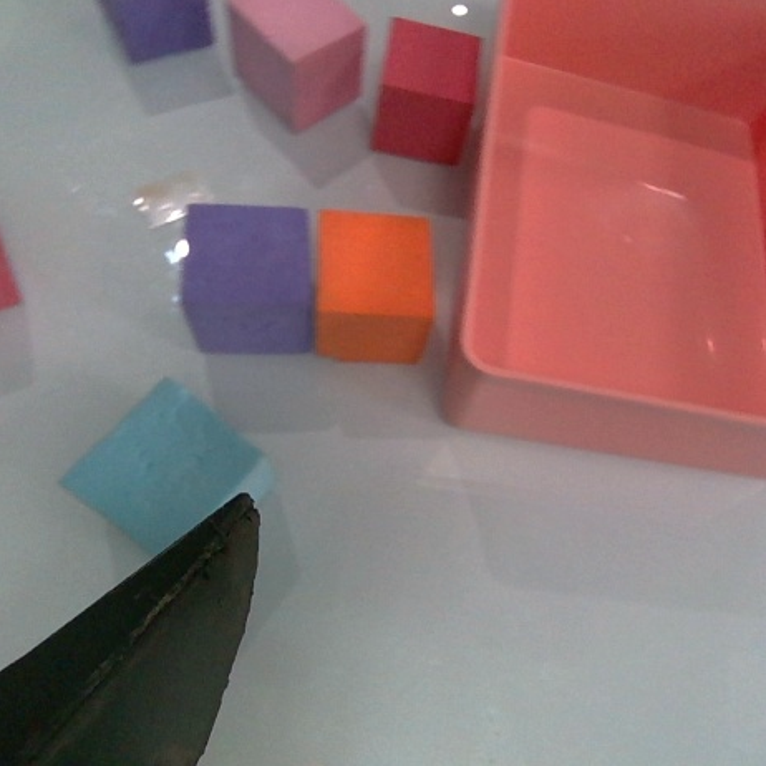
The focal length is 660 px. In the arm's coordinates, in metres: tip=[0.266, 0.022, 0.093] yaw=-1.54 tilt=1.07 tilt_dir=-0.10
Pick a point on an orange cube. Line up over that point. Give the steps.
Orange cube: pixel (373, 256)
Going straight down, the gripper lands at: (357, 684)
Gap right in the picture ≈ -0.020 m, ignoring height (the point only appears right of the landing spot because of the viewpoint)
Gap up in the picture ≈ 0.196 m
Picture right, in the arm's axes = (cos(yaw), sin(yaw)) = (cos(-1.54), sin(-1.54)) = (0.031, -1.000)
Picture up, in the arm's axes = (-sin(yaw), cos(yaw)) = (1.000, 0.031)
Move = gap right * picture right + gap up * picture up = -0.020 * (0.031, -1.000) + 0.196 * (1.000, 0.031) = (0.195, 0.026) m
New position = tip + move = (0.266, 0.022) + (0.195, 0.026) = (0.461, 0.048) m
Length of the move = sqrt(0.195^2 + 0.026^2) = 0.197 m
Lined up before moving (within 0.02 m)? 0.197 >= 0.02, so no
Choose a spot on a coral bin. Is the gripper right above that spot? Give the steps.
Coral bin: pixel (683, 294)
Going straight down, the gripper lands at: (357, 684)
Gap right in the picture ≈ 0.195 m
Gap up in the picture ≈ 0.252 m
Picture right, in the arm's axes = (cos(yaw), sin(yaw)) = (cos(-1.54), sin(-1.54)) = (0.031, -1.000)
Picture up, in the arm's axes = (-sin(yaw), cos(yaw)) = (1.000, 0.031)
Move = gap right * picture right + gap up * picture up = 0.195 * (0.031, -1.000) + 0.252 * (1.000, 0.031) = (0.258, -0.187) m
New position = tip + move = (0.266, 0.022) + (0.258, -0.187) = (0.524, -0.165) m
Length of the move = sqrt(0.258^2 + (-0.187)^2) = 0.319 m
Lined up (within 0.02 m)? 0.319 >= 0.02, so no
